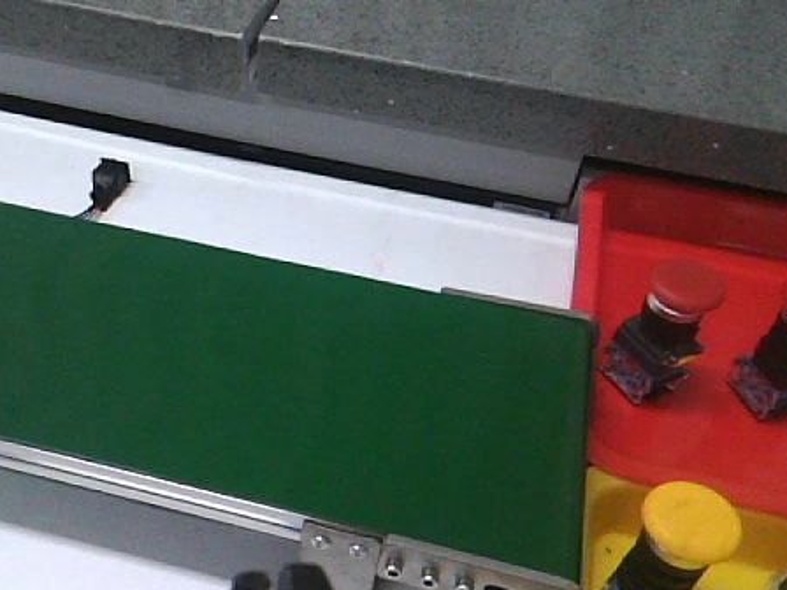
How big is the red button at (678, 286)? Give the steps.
Physical size ≈ 3.6 cm
Endpoints: (650, 286), (724, 286)
Size in pixels = 724 - 650 = 74 px
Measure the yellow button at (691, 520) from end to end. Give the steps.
Physical size ≈ 3.5 cm
Endpoints: (672, 482), (712, 562)
Size in pixels = √((712 - 672)² + (562 - 482)²) = 89 px
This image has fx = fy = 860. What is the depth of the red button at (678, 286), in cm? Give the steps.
Depth = focal length · physical size / size in pixels = 860 · 3.6 / 74 = 41.8 cm
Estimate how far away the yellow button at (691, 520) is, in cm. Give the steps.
Depth = focal length · physical size / size in pixels = 860 · 3.5 / 89 = 33.8 cm
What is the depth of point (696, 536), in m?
0.34
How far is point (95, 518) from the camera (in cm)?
42.9
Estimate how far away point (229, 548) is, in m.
0.42
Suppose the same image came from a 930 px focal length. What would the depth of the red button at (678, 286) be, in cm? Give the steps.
Depth = focal length · physical size / size in pixels = 930 · 3.6 / 74 = 45.2 cm
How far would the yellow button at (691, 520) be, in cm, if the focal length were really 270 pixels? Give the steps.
Depth = focal length · physical size / size in pixels = 270 · 3.5 / 89 = 10.6 cm
